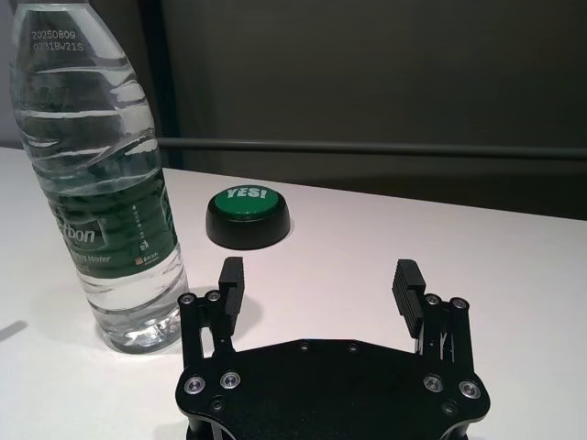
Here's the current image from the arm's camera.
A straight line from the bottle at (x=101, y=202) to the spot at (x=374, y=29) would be 79.4 centimeters long.
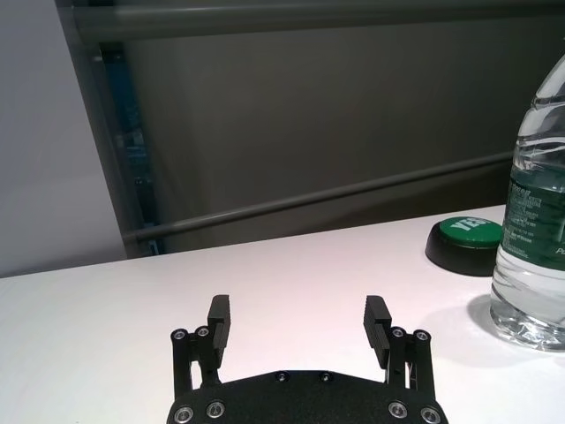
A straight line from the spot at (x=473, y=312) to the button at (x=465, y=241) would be 7.9 centimeters long.
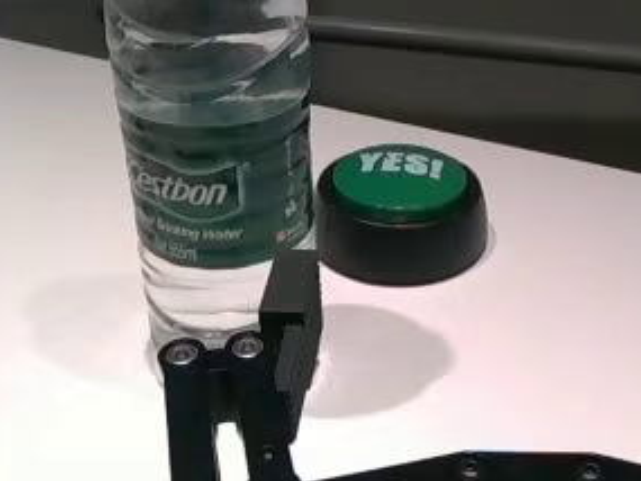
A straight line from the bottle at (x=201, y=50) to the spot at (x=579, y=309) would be 21.8 centimeters long.
